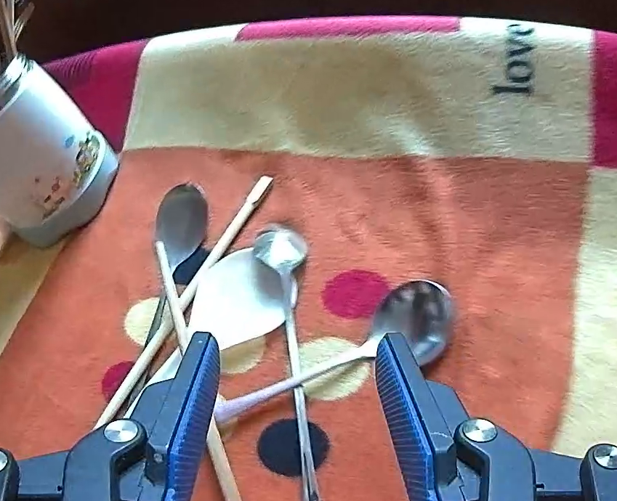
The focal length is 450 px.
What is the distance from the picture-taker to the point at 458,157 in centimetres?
24.2

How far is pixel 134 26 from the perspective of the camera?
1041mm

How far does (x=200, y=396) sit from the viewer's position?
3.80 inches

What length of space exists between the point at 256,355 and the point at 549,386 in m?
0.143

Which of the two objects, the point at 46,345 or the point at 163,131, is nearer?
the point at 46,345

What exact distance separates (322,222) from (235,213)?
2.25 inches

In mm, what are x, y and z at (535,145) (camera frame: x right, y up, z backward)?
(128, 57, -224)

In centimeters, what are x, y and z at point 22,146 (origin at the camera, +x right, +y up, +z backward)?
(-18.9, 6.8, -24.9)

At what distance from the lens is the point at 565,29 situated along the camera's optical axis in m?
0.221

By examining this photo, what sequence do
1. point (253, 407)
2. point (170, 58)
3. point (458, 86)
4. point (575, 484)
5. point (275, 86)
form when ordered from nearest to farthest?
point (575, 484)
point (253, 407)
point (458, 86)
point (275, 86)
point (170, 58)

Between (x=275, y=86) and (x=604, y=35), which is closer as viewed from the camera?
(x=604, y=35)

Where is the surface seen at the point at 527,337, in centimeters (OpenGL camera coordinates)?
(10.3, -4.1, -19.1)

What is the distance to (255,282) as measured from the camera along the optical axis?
240mm

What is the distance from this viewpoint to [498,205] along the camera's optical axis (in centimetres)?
22.6

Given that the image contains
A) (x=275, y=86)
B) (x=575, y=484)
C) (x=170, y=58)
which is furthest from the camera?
(x=170, y=58)

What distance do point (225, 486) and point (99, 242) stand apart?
19.7 centimetres

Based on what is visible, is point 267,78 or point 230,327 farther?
point 267,78

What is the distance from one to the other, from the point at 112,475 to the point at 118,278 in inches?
8.94

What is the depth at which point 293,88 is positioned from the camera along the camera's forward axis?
28.5 centimetres

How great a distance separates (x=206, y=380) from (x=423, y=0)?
0.975 m

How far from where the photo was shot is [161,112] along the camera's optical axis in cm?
32.6

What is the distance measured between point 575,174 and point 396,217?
0.106m

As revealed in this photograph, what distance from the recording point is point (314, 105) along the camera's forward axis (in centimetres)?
28.0
